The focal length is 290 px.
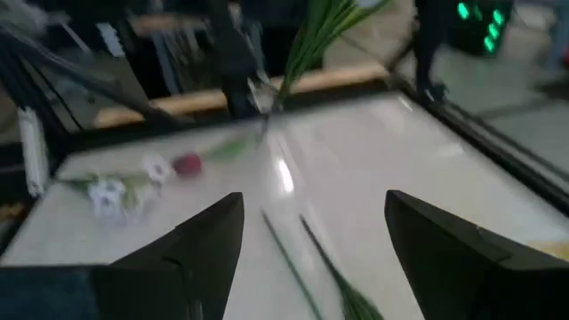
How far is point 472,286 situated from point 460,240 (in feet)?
0.035

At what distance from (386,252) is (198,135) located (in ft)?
1.420

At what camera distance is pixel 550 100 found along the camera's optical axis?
78.86 inches

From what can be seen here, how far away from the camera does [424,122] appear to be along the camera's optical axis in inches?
22.86

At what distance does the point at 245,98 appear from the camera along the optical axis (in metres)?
0.594

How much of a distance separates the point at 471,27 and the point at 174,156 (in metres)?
3.134

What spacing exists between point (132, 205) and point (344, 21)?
401mm

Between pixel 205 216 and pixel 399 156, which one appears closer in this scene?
pixel 205 216

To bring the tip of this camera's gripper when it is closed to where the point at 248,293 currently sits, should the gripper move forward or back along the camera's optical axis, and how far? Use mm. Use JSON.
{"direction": "forward", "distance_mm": 222}

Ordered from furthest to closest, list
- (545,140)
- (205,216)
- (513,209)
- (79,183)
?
1. (545,140)
2. (79,183)
3. (513,209)
4. (205,216)

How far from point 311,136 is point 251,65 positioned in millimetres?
177

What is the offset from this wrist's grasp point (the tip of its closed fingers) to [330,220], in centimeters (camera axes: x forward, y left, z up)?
(29.5, -5.5, -6.4)

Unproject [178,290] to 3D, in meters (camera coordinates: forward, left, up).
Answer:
(0.056, 0.020, -0.025)

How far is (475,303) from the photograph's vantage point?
0.206ft

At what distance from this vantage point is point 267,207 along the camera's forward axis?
1.425 feet

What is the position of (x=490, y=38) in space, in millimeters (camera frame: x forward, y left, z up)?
(2575, -1857, 1100)

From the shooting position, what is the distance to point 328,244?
0.374 meters

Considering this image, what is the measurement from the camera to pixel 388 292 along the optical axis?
1.046ft

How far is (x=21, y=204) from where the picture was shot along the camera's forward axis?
481 millimetres

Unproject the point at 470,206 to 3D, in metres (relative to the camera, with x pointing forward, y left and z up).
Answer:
(0.402, -0.262, -0.063)

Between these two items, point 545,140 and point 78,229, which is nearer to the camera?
point 78,229

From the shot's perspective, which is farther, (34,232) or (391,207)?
(34,232)

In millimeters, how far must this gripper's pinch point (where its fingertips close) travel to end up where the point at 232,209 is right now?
33

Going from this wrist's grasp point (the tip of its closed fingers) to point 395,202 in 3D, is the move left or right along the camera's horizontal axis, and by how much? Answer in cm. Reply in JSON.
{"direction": "right", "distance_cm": 2.7}

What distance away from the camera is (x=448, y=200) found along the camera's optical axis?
0.415m

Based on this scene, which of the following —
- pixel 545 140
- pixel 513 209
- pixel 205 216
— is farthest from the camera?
pixel 545 140

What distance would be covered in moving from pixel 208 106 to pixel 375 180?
431 millimetres
